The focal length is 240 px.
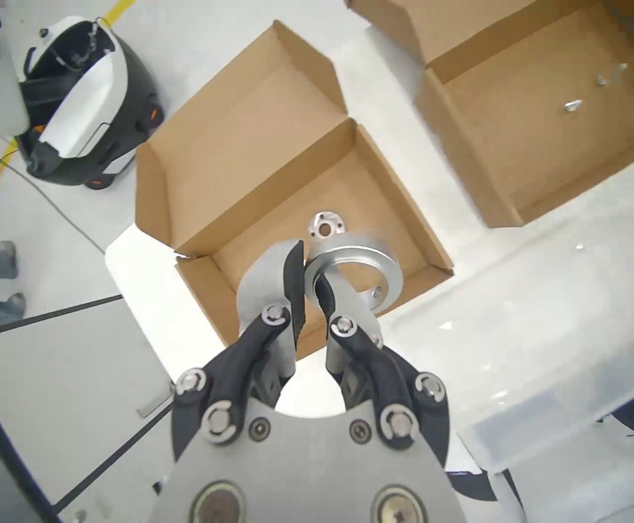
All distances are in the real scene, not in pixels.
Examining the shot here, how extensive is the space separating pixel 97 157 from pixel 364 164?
1275 mm

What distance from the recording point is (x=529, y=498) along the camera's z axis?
11.68 inches

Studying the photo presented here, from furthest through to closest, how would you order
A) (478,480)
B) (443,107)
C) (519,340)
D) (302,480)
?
1. (478,480)
2. (519,340)
3. (443,107)
4. (302,480)

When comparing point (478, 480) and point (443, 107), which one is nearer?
point (443, 107)

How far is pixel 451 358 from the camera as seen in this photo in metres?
0.35

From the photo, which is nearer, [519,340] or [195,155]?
[519,340]

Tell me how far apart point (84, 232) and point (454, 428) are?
1854 millimetres

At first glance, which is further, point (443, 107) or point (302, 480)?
point (443, 107)

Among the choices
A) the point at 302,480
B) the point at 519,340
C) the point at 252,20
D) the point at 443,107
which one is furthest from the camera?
the point at 252,20

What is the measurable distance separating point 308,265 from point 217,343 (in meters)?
0.39

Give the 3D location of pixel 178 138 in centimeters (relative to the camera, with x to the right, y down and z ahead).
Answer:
(-24.3, -23.5, 43.0)

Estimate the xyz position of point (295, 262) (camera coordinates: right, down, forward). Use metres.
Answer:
(-0.006, -0.001, 0.116)

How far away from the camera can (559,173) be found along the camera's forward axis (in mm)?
292

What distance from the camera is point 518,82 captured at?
289 millimetres

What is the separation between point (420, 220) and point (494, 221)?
11.0cm

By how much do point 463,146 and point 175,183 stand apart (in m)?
0.44

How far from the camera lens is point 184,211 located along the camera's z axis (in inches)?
14.46

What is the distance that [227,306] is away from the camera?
0.37 m

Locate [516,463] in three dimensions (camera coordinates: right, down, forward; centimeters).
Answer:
(34.5, 33.0, 35.2)

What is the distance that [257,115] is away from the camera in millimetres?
365

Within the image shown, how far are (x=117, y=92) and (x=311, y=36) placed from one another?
0.84 meters

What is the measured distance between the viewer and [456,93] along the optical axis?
30.7 centimetres

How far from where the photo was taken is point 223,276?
0.40 metres
